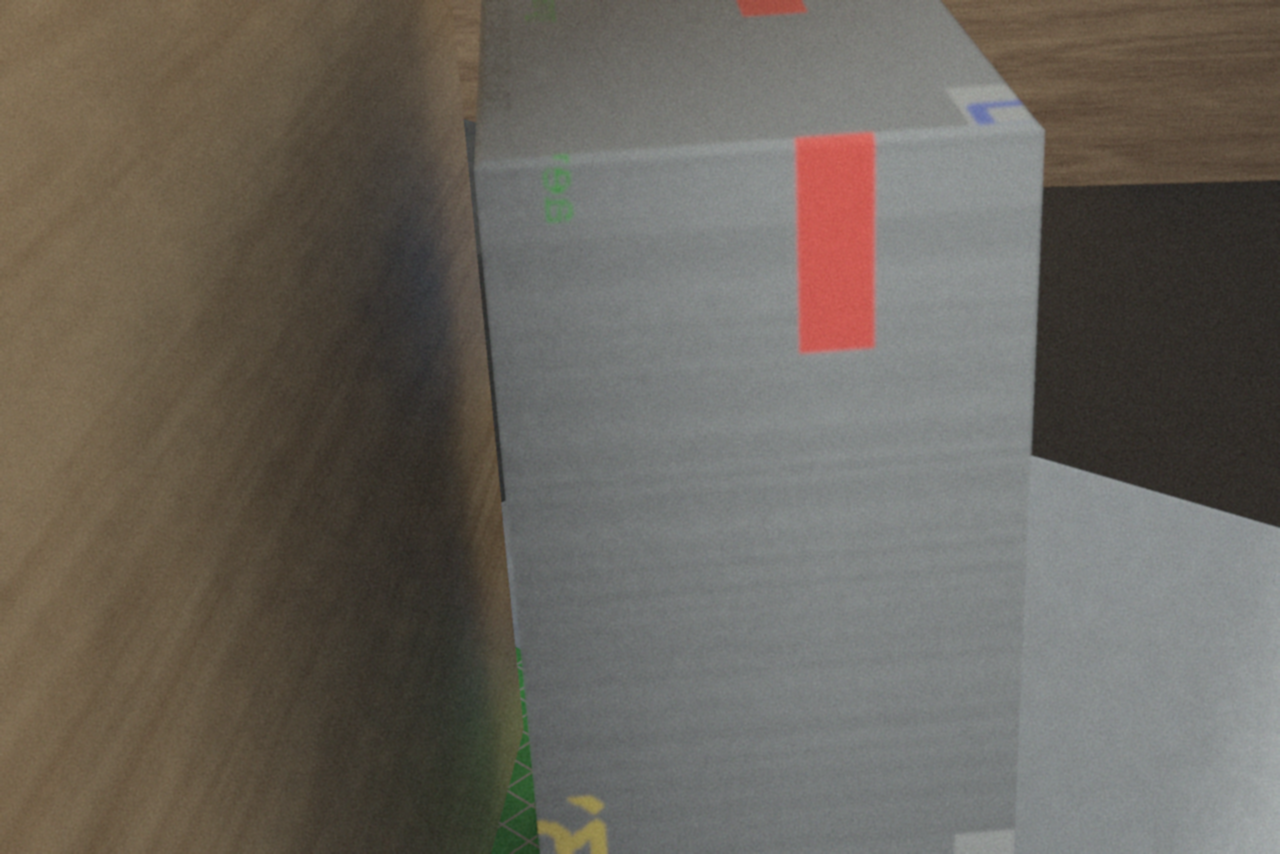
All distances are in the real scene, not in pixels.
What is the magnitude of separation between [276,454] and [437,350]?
10.3 cm

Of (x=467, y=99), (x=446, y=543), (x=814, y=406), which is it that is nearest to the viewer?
(x=814, y=406)

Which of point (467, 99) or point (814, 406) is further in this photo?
point (467, 99)

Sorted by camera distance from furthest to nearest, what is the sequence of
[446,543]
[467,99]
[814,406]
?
1. [467,99]
2. [446,543]
3. [814,406]

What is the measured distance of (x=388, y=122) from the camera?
32.9cm

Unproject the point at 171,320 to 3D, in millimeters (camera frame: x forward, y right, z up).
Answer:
(226, -55, 12)

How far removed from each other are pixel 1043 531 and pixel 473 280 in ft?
0.659

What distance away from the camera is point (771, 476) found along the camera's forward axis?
215 millimetres

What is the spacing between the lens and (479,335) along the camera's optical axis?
1.335ft

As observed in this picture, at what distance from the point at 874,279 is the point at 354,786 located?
0.143m

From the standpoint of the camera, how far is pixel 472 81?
3389 millimetres

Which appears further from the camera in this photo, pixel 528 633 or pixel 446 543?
pixel 446 543

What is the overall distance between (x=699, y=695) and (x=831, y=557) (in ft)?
0.077

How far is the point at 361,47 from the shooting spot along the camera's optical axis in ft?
1.023

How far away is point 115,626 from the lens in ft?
0.687

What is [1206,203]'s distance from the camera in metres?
3.292

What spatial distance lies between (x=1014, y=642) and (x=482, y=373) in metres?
0.202

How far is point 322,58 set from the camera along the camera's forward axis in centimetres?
28.9

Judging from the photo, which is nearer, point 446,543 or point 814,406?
point 814,406

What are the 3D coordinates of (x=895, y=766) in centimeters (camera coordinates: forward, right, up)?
(23.4, 3.1, -4.1)

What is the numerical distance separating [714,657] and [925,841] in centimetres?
3.9

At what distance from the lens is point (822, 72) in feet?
0.716

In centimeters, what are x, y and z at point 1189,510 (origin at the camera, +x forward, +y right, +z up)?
(53.4, 15.1, -2.3)
